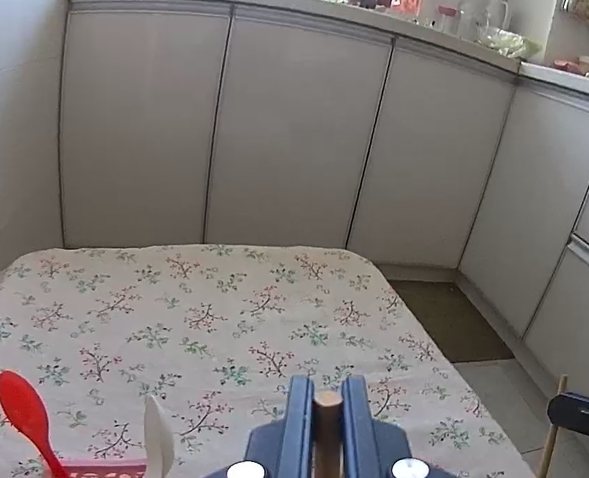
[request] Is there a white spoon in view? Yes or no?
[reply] yes
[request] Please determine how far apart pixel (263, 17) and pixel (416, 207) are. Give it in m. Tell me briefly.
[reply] 0.648m
